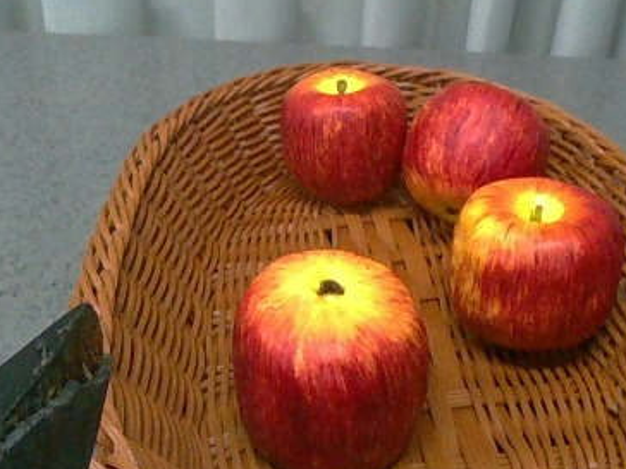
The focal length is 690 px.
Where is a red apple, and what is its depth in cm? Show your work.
Position in the image: (329, 335)
Endpoints: (234, 365), (429, 365)
Apparent size = 429 - 234 = 195 px
True size ≈ 6.3 cm
Depth = focal length × true size / apparent size = 690 × 6.3 / 195 = 22.3 cm
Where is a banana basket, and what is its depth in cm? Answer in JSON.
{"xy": [547, 461], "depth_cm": 24.4}
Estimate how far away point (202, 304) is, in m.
0.307
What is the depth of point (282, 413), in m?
0.213
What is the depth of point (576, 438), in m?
0.252
